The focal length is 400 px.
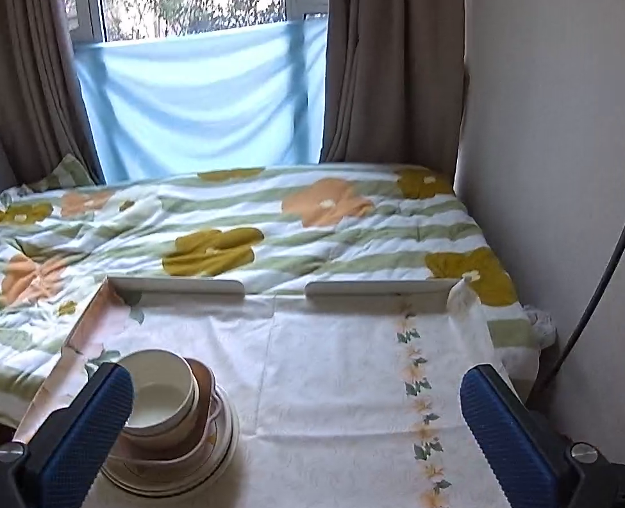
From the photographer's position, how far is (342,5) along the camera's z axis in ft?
4.090

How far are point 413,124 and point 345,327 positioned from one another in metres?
1.192

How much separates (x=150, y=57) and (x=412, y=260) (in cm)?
135.5

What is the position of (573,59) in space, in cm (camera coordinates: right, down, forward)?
(62.4, -45.7, 69.7)

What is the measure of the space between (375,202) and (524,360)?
2.323 ft

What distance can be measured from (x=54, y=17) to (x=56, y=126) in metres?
0.511

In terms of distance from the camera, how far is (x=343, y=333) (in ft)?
1.891

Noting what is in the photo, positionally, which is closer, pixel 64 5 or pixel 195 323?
pixel 195 323

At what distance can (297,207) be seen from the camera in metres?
1.250

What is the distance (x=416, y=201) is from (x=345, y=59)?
0.605 m

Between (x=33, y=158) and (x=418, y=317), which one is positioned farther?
(x=33, y=158)

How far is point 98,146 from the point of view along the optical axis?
1.629 metres

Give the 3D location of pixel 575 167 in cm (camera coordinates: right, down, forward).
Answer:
(63.3, -20.7, 77.5)

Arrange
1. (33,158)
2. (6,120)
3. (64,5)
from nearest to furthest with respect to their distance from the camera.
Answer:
(64,5) → (6,120) → (33,158)

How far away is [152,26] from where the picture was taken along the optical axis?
1.391 meters

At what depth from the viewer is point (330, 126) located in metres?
1.532

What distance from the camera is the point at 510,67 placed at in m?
1.003

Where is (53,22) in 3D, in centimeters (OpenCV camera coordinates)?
(-107.3, -98.0, 116.9)

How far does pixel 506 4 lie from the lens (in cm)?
92.6

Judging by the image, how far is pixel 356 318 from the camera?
601mm

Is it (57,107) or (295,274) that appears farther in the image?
(57,107)

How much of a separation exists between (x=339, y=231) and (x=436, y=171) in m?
0.667

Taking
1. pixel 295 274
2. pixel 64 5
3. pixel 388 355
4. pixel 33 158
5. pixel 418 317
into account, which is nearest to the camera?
pixel 388 355
